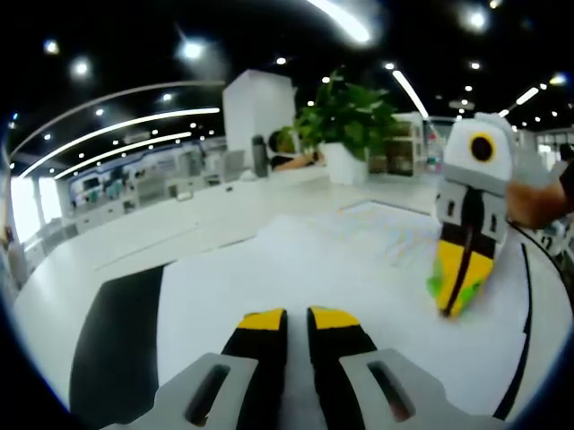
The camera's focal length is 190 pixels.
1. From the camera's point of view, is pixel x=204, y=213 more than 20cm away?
yes
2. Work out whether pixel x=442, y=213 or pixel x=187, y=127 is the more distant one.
pixel x=187, y=127
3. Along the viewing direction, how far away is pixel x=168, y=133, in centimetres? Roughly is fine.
398cm
